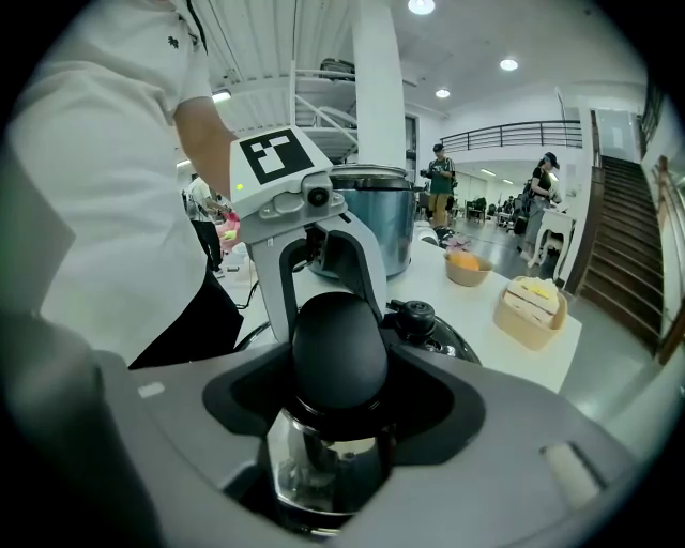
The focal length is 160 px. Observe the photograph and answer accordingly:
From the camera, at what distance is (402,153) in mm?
882

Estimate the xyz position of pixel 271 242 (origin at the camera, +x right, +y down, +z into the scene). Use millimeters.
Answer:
(-62, -23, 131)

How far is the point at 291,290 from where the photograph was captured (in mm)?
122

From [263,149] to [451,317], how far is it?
323 mm

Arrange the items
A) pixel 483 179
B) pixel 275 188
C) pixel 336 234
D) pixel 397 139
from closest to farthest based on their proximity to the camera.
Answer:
pixel 275 188
pixel 336 234
pixel 397 139
pixel 483 179

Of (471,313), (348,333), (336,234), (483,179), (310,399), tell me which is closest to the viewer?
(310,399)

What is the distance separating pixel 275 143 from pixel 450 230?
1.600 m

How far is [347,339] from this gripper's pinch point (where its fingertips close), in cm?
2.3

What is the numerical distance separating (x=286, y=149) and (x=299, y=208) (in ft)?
0.190

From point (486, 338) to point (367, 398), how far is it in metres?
0.224

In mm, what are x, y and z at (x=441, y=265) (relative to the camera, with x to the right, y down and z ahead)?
(266, -8, 403)

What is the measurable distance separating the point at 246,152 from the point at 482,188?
871.5cm

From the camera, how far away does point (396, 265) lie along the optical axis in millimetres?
315

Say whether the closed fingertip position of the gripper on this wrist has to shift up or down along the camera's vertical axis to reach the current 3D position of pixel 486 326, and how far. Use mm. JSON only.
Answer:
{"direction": "down", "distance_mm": 37}

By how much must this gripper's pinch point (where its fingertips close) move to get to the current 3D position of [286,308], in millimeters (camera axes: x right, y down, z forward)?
(-36, -23, 8)

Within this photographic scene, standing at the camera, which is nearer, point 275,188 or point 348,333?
point 348,333

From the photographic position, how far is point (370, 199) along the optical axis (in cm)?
24.1

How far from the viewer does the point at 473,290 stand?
28.6 cm

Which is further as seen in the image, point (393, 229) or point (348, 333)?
point (393, 229)

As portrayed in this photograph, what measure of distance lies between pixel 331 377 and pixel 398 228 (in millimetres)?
265

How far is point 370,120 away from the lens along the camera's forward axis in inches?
31.23

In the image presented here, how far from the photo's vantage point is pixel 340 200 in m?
0.149

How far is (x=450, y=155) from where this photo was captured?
5.218 meters

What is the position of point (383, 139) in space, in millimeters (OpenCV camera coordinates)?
(250, -814, 844)

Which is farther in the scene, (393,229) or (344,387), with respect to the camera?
(393,229)

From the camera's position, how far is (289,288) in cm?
12.2

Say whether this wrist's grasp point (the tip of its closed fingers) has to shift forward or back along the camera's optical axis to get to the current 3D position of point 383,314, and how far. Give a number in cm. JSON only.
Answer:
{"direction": "forward", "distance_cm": 2.3}
